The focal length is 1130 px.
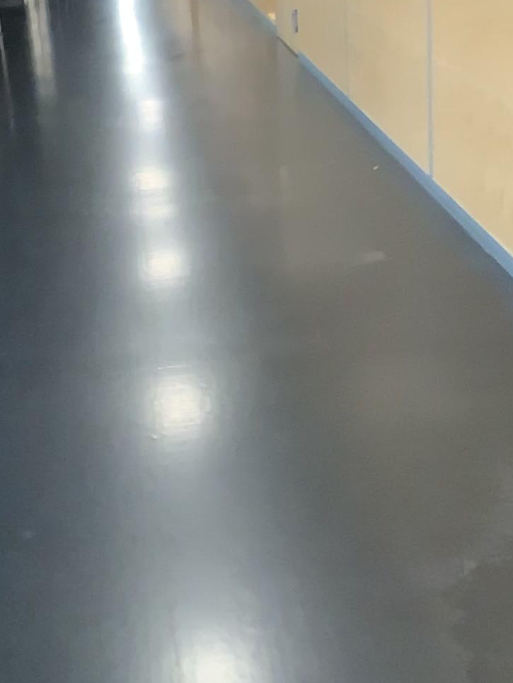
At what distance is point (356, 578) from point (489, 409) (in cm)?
77

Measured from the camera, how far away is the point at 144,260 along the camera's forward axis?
3995 mm

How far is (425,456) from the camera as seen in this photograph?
8.95 feet

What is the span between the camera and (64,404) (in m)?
3.06

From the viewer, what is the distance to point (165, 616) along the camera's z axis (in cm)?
224

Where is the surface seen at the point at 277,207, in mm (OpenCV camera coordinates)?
(83, -531, 4458)

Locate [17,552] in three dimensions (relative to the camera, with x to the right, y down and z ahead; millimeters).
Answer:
(-511, 446, 2446)

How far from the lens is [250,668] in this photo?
2100mm

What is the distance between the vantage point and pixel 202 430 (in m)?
2.90

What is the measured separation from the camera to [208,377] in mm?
3170

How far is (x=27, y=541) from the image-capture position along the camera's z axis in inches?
97.7

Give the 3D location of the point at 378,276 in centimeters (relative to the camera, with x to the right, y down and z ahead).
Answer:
(40, -22, 377)

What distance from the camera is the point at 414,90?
4608mm
